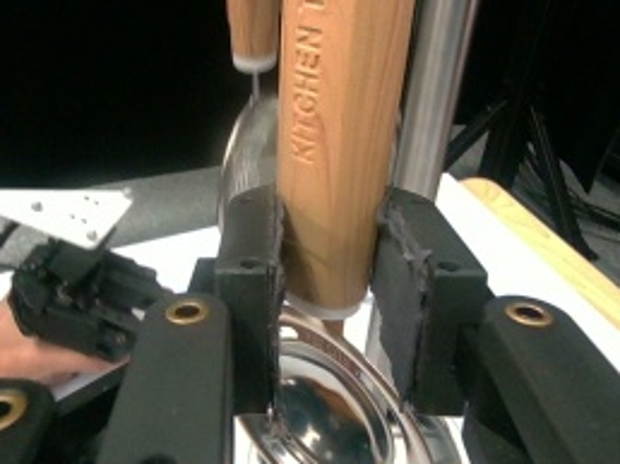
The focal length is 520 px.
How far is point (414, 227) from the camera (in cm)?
8.8
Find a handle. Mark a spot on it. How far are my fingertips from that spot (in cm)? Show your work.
Where the fingertips would meet: at (316, 238), depth: about 11.2 cm
Handle: at (344, 102), depth: about 8.5 cm
Forward = object depth - fingertip depth = 8.5 - 11.2 = -2.7 cm
Right of the fingertips: about 0.2 cm
Down from the fingertips: about -2.4 cm
Total distance = sqrt(forward^2 + right^2 + down^2) = sqrt((-2.7)^2 + 0.2^2 + (-2.4)^2) = 3.6 cm
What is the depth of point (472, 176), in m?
1.684
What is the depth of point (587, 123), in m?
1.361
